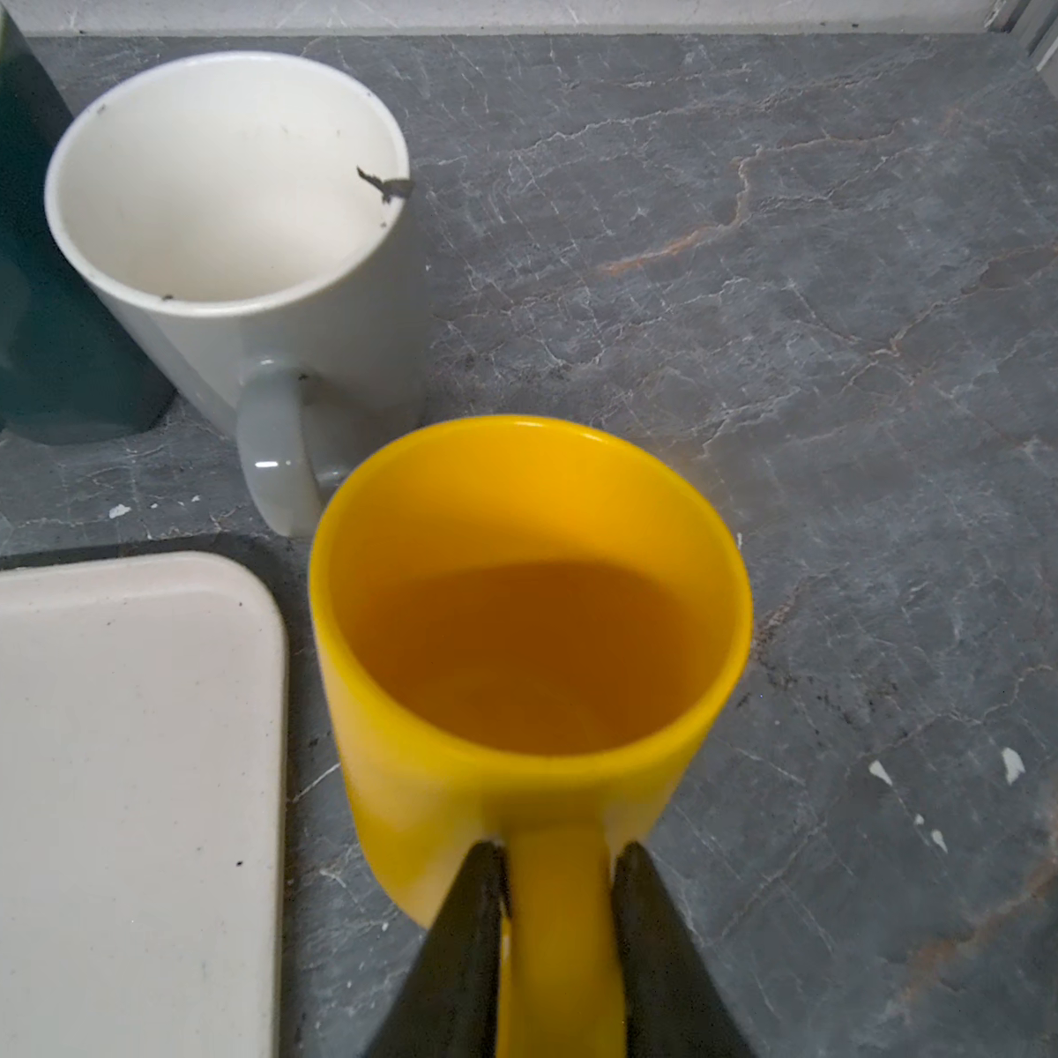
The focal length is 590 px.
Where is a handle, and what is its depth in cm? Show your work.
Location: (562, 997)
Opposite edges: (510, 942), (615, 942)
Size in pixels = 615 - 510 = 105 px
True size ≈ 1.3 cm
Distance = focal length · true size / size in pixels = 590 · 1.3 / 105 = 7.3 cm
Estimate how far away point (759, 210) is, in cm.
30.0
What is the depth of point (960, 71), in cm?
36.2
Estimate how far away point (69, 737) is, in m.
0.183
